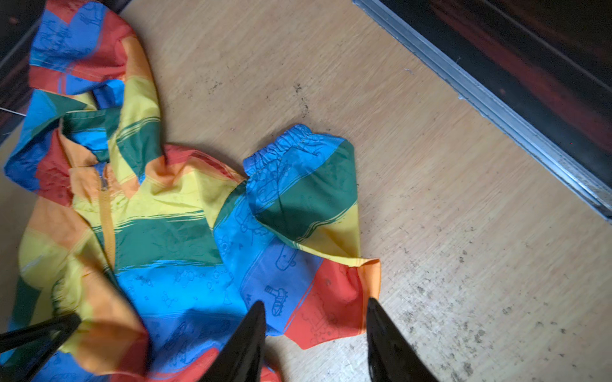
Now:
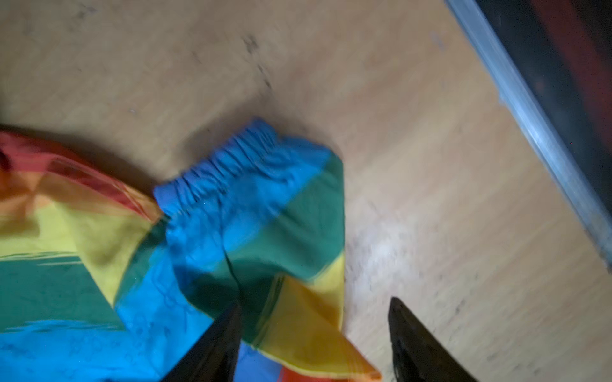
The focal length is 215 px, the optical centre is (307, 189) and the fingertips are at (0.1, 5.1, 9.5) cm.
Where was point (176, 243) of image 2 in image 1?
[251, 191]
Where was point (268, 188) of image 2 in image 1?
[305, 157]
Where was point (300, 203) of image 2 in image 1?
[325, 168]
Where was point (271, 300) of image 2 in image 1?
[307, 234]
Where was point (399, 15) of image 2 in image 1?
[382, 61]
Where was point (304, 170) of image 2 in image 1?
[328, 147]
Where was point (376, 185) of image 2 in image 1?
[379, 160]
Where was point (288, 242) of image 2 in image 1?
[317, 190]
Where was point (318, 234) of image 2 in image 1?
[338, 188]
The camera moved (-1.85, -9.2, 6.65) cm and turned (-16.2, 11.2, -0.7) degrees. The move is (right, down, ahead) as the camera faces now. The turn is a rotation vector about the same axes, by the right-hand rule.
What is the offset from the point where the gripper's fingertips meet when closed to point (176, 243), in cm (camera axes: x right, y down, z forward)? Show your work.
In image 1: (251, 191)
Lens distortion: small
Corrected for the turn = (251, 191) rotated by (16.2, -11.2, 0.7) degrees = (200, 125)
Disparity in y = 125 - 243 = -118 px
Pixels from centre = 125 - 189 = -64 px
Depth = (focal length · move down - pixels from centre · move ahead) / disparity = (215 · (-9.2) - (-64) · 6.65) / (-118) = (-1978 - (-425.6)) / (-118) = -1552.4 / (-118) = 13.2 cm
Right of the camera ≈ -8.1 cm
Down from the camera ≈ 3.1 cm
Offset = (right, down, depth) - fingertips = (-8.1, 3.1, 13.2) - (0.1, 5.1, 9.5) = (-8.2, -2.0, 3.7) cm
Would the fingertips close on that exact spot? no
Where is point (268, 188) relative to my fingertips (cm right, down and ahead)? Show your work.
In image 1: (305, 157)
Lens distortion: small
Corrected for the turn = (305, 157) rotated by (16.2, -11.2, 0.7) degrees = (261, 88)
Disparity in y = 88 - 188 = -100 px
Pixels from centre = 88 - 189 = -101 px
Depth = (focal length · move down - pixels from centre · move ahead) / disparity = (215 · (-9.2) - (-101) · 6.65) / (-100) = (-1978 - (-671.65)) / (-100) = -1306.35 / (-100) = 13.1 cm
Right of the camera = (x - centre x) · depth / focal length = (268 - 307) · 13.1 / 215 = -2.4 cm
Down from the camera = (y - centre y) · depth / focal length = (188 - 189) · 13.1 / 215 = -0.1 cm
Offset = (right, down, depth) - fingertips = (-2.4, -0.1, 13.1) - (0.1, 5.1, 9.5) = (-2.5, -5.2, 3.6) cm
Would the fingertips close on that exact spot? no
